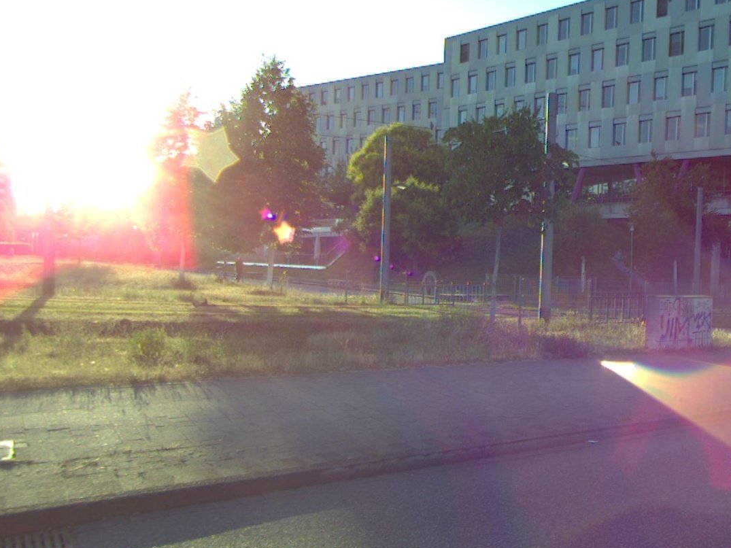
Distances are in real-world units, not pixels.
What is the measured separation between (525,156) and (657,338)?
165 inches

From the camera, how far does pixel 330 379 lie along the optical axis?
26.7 feet

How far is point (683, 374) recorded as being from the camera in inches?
359

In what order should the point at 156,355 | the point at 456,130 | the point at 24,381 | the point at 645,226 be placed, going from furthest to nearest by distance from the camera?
the point at 645,226, the point at 456,130, the point at 156,355, the point at 24,381

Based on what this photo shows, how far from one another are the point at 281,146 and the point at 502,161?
1847 cm

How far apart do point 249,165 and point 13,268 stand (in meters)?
12.0

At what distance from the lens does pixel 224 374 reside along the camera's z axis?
8.12 metres

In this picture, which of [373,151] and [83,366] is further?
[373,151]

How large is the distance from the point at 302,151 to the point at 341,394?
24.6 meters

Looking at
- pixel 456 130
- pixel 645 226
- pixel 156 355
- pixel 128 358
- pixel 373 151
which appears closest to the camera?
pixel 128 358

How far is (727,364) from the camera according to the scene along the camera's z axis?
10.2 meters

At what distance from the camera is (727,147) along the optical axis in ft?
181

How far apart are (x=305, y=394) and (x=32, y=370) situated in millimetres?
3212

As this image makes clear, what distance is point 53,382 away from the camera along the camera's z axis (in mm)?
7508

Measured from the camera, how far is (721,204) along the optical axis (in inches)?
1801

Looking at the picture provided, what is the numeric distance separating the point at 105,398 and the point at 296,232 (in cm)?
2432

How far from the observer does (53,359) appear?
365 inches

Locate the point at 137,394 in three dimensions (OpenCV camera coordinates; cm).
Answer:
(-226, 116, 702)

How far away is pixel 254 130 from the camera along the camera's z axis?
1209 inches

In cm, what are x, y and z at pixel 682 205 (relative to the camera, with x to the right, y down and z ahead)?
(1856, -386, 3736)

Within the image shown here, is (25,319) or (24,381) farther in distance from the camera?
(25,319)

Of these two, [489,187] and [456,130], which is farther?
[489,187]

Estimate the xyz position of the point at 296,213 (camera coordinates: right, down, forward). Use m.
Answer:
(-3.03, -2.66, 31.14)
